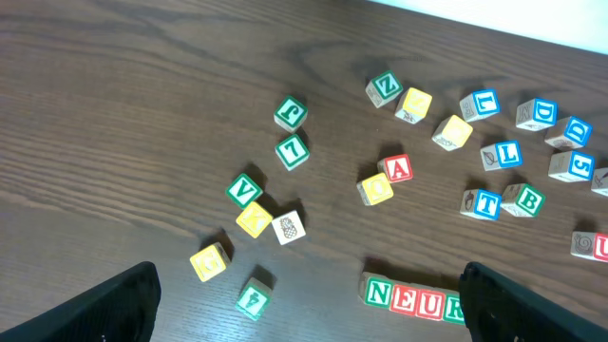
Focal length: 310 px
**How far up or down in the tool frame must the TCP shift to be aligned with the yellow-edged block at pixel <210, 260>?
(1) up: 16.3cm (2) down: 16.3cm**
2

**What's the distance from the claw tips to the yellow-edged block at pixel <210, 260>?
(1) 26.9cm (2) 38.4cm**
1

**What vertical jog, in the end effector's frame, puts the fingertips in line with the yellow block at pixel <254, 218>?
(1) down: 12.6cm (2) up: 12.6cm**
1

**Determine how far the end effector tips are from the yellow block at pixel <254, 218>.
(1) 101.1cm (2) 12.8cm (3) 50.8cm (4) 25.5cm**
4

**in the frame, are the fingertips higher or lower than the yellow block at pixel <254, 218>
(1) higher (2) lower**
2

